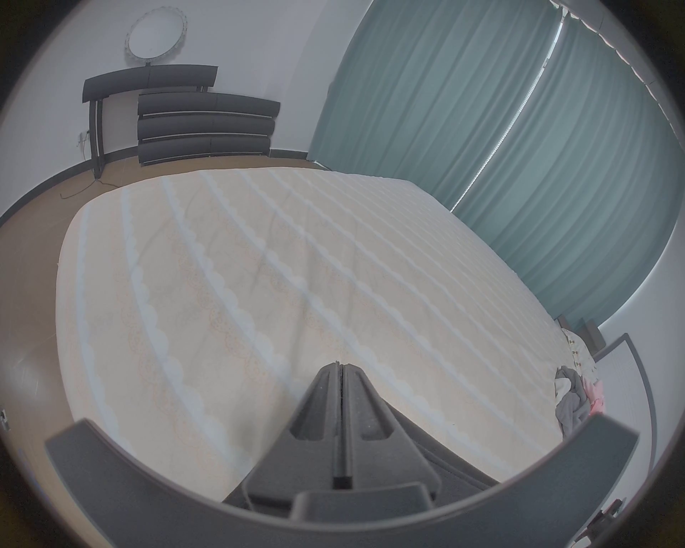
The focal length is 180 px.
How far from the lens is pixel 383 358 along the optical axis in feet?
0.64

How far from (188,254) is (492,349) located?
51.4 cm

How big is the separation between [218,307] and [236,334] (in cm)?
3.4

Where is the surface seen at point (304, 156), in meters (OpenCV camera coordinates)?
(-0.441, -1.380, 1.922)

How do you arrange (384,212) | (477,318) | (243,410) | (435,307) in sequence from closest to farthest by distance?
(243,410) < (435,307) < (477,318) < (384,212)

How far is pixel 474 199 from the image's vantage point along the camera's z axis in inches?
44.80

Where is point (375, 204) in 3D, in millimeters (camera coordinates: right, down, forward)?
(96, -202, 512)

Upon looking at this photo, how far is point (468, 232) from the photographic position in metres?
0.89

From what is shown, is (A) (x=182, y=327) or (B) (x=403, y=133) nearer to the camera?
(A) (x=182, y=327)

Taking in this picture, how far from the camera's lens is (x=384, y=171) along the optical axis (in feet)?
4.95

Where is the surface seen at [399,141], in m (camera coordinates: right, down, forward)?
(0.478, -1.116, 1.311)

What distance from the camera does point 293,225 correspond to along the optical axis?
0.29 metres

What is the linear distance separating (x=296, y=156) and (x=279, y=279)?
2.16 metres

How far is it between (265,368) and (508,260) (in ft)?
5.50

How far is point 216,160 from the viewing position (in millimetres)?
1202

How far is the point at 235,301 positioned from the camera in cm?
17.0

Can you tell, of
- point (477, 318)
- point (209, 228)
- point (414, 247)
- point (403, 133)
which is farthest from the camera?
point (403, 133)

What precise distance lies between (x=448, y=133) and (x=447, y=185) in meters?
0.41

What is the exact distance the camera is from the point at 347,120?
4.882 ft

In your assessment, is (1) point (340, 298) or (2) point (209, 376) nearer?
(2) point (209, 376)

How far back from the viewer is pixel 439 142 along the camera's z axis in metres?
1.13

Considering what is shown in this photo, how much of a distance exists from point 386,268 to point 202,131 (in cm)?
176.3
